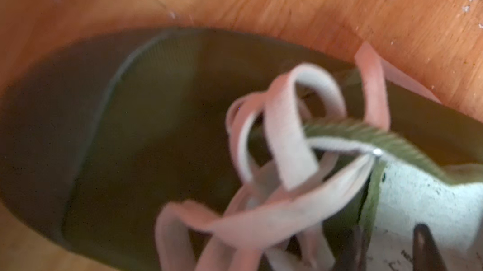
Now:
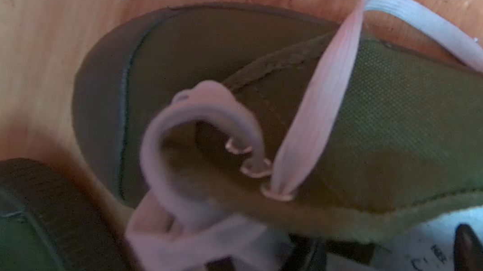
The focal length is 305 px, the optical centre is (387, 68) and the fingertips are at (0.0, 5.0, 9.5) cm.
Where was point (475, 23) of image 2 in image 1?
[433, 74]
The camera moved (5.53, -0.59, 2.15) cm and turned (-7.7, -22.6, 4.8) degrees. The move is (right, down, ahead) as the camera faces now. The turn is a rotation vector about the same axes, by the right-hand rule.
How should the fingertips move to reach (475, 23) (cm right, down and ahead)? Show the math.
Match in image 1: (433, 74)
Lens distortion: small
With the camera's turn undone = (433, 74) rotated by (7.7, 22.6, -4.8) degrees = (571, 20)
Parallax in x = 571 - 475 = 96 px
Pixels from centre = 571 - 387 = 184 px
Depth = (focal length * move right - pixels from centre * move ahead) / parallax = (305 * 5.53 - 184 * 2.15) / 96 = (1686.65 - 395.6) / 96 = 1291.05 / 96 = 13.4 cm
Right of the camera ≈ 3.9 cm
Down from the camera ≈ -1.8 cm
Offset = (right, down, depth) - fingertips = (3.9, -1.8, 13.4) - (0.0, 5.0, 9.5) = (3.9, -6.8, 3.9) cm
Between the fingers? no
